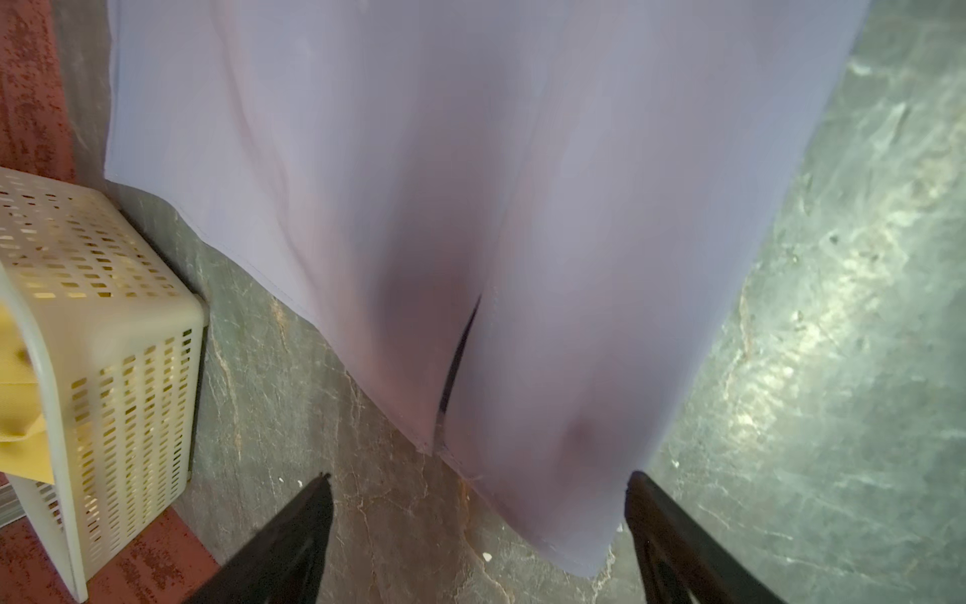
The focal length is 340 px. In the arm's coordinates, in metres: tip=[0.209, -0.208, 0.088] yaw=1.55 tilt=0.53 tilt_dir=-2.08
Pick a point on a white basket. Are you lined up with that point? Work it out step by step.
White basket: at (108, 317)
Spot straight below the gripper: (556, 375)
Gap right in the picture ≈ -0.302 m
Gap up in the picture ≈ 0.007 m
Picture right, in the arm's axes = (cos(yaw), sin(yaw)) = (cos(1.55), sin(1.55)) = (0.021, 1.000)
Picture up, in the arm's axes = (-sin(yaw), cos(yaw)) = (-1.000, 0.021)
Move = gap right × picture right + gap up × picture up = -0.302 × (0.021, 1.000) + 0.007 × (-1.000, 0.021) = (-0.013, -0.302) m
Target = tip + move = (0.209, -0.208) + (-0.013, -0.302) = (0.196, -0.510) m
Distance to move = √((-0.013)² + (-0.302)²) = 0.302 m
Lined up (within 0.02 m)? 0.302 ≥ 0.02, so no
